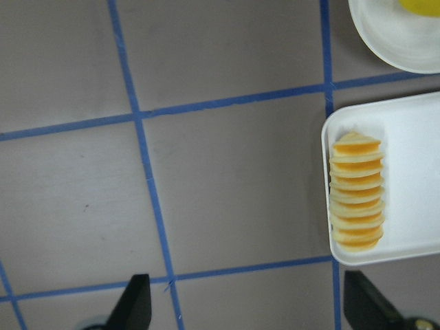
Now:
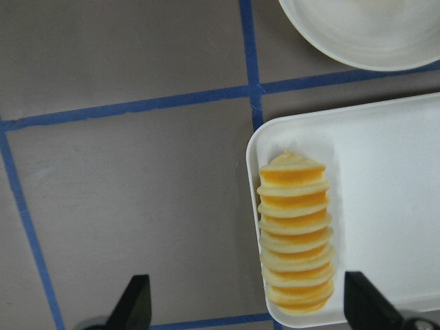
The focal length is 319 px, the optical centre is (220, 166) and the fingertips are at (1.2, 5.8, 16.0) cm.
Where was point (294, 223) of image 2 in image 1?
[358, 182]
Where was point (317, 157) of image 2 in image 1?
[373, 136]
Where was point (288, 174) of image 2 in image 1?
[355, 146]
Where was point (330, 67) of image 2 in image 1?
[384, 70]
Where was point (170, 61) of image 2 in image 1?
[267, 67]
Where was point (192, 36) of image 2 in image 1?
[285, 48]
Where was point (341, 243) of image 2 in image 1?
[387, 199]
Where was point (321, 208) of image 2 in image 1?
[377, 171]
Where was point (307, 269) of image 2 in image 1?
[367, 215]
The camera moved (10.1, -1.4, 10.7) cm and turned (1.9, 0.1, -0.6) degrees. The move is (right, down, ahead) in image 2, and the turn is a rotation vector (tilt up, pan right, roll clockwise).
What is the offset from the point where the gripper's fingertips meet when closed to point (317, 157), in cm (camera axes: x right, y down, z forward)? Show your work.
Match in image 1: (373, 136)
Lens distortion: small
With the camera's turn undone = (373, 136) rotated by (-1.9, -0.1, 0.6) degrees = (372, 148)
Shift in x = 372 − 317 = 55 px
Pixels from centre = 372 − 220 = 152 px
Depth = (focal length × move right − pixels from centre × move ahead) ÷ shift = (319 × 10.1 − 152 × 10.7) ÷ 55 = (3221.9 − 1626.4) ÷ 55 = 1595.5 ÷ 55 = 29.0 cm
Right of the camera = (x − centre x) × depth ÷ focal length = (317 − 220) × 29.0 ÷ 319 = 8.8 cm
Down from the camera = (y − centre y) × depth ÷ focal length = (157 − 166) × 29.0 ÷ 319 = -0.8 cm
Offset = (right, down, depth) − fingertips = (8.8, -0.8, 29.0) − (1.2, 5.8, 16.0) = (7.6, -6.6, 13.0) cm
Would the fingertips close on that exact spot? no
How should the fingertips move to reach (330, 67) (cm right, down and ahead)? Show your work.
Match in image 1: (384, 70)
Lens distortion: small
With the camera's turn undone = (384, 70) rotated by (-1.9, -0.1, 0.6) degrees = (383, 83)
Shift in x = 383 − 330 = 53 px
Pixels from centre = 383 − 220 = 163 px
Depth = (focal length × move right − pixels from centre × move ahead) ÷ shift = (319 × 10.1 − 163 × 10.7) ÷ 53 = (3221.9 − 1744.1) ÷ 53 = 1477.8 ÷ 53 = 27.9 cm
Right of the camera = (x − centre x) × depth ÷ focal length = (330 − 220) × 27.9 ÷ 319 = 9.6 cm
Down from the camera = (y − centre y) × depth ÷ focal length = (67 − 166) × 27.9 ÷ 319 = -8.7 cm
Offset = (right, down, depth) − fingertips = (9.6, -8.7, 27.9) − (1.2, 5.8, 16.0) = (8.4, -14.5, 11.9) cm
Would the fingertips close on that exact spot? no
